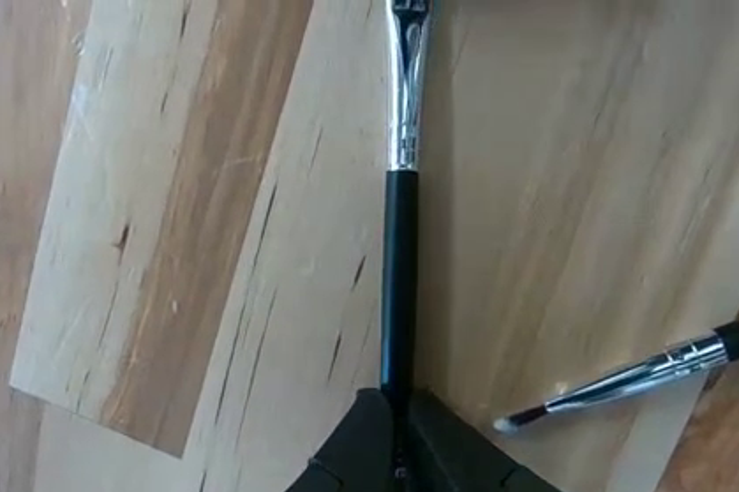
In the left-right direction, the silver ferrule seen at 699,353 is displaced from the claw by 1.8 inches right.
